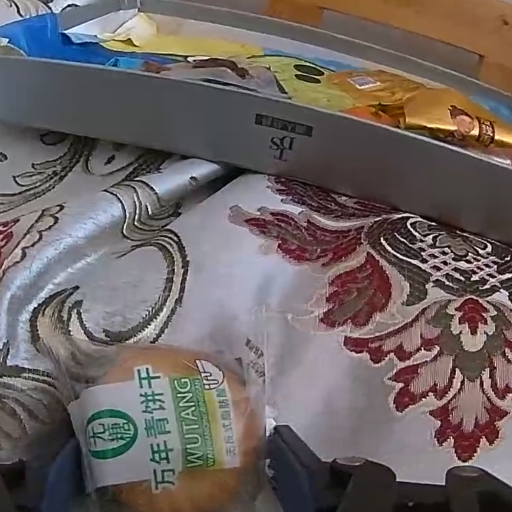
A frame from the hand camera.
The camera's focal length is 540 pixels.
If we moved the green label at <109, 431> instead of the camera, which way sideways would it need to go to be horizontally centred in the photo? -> Right.
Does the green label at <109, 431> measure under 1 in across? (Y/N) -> Y.
